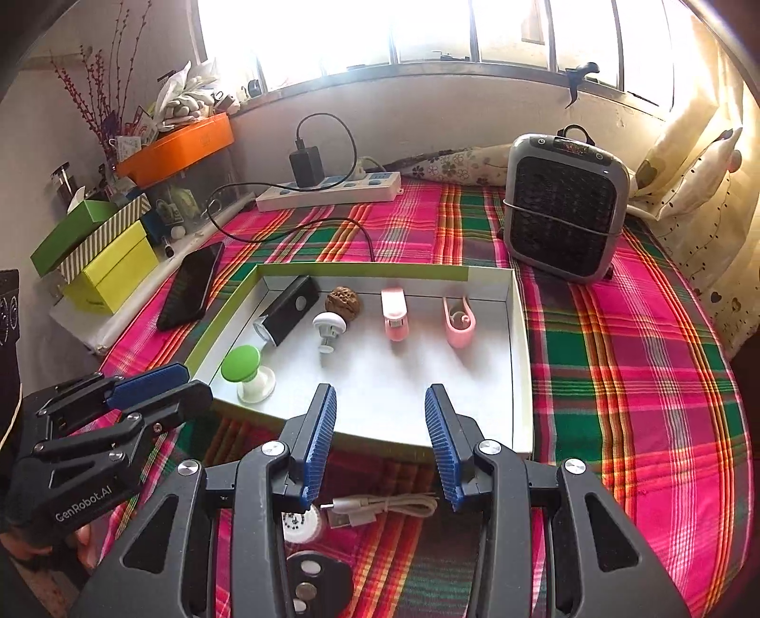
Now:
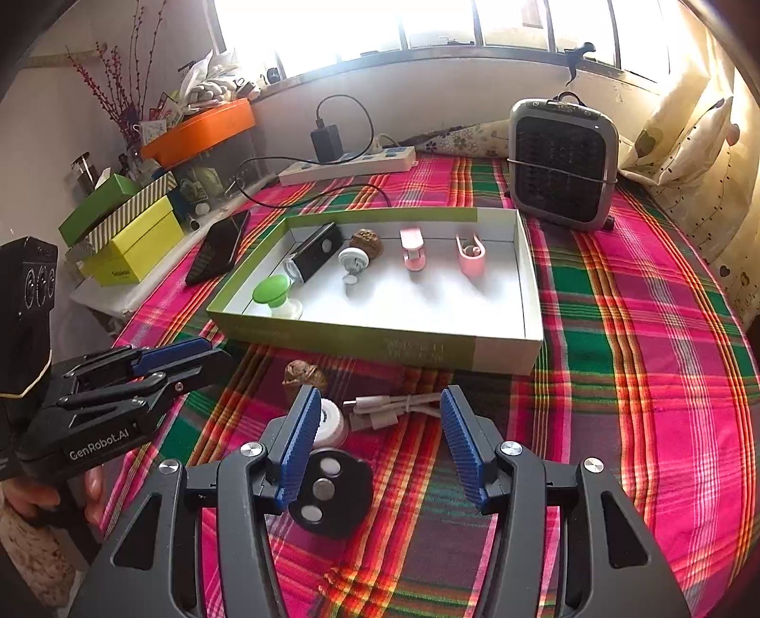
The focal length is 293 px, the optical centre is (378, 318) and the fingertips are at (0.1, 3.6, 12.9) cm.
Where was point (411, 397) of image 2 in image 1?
[390, 498]
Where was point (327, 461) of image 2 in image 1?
[308, 563]
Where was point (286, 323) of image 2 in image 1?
[256, 413]
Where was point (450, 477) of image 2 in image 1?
[426, 570]
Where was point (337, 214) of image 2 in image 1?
[313, 264]
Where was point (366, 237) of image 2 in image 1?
[343, 299]
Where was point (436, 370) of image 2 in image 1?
[417, 465]
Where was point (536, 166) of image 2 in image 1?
[536, 213]
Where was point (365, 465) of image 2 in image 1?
[344, 565]
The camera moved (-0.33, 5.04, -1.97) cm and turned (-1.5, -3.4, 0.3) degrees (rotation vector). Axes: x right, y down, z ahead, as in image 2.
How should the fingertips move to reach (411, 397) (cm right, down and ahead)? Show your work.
Same point in image 1: (390, 498)
Lens distortion: too large to triangulate
Depth ≈ 16.0 cm
Right of the camera = (x - centre x) * depth / focal length = (411 - 378) * 16.0 / 293 = 1.8 cm
Down from the camera = (y - centre y) * depth / focal length = (397 - 318) * 16.0 / 293 = 4.3 cm
From the fingertips = (right, down, depth) - fingertips = (1.8, 4.3, 16.0) - (0.1, 3.6, 12.9) = (1.7, 0.7, 3.1) cm
Between the fingers? no
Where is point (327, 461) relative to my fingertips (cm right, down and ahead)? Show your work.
Same point in image 1: (308, 563)
Lens distortion: too large to triangulate
Depth ≈ 13.0 cm
Right of the camera ≈ -2.5 cm
Down from the camera ≈ 7.0 cm
From the fingertips = (right, down, depth) - fingertips = (-2.5, 7.0, 13.0) - (0.1, 3.6, 12.9) = (-2.6, 3.4, 0.1) cm
Between the fingers? no
